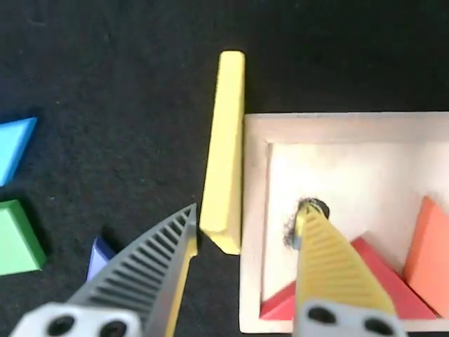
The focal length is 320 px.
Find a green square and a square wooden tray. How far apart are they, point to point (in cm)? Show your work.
Green square: at (22, 254), depth ≈ 14.1 cm
Square wooden tray: at (373, 164), depth ≈ 13.0 cm
Difference across the image ≈ 15.4 cm
Depth difference = 14.1 − 13.0 = 1.1 cm
Straight-line distance = √(difference across the image² + depth difference²) = √(15.4² + 1.1²) = 15.4 cm
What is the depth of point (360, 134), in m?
0.123
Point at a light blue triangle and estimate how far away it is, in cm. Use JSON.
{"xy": [16, 133], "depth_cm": 12.6}
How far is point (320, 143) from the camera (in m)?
0.125
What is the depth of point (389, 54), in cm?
11.2
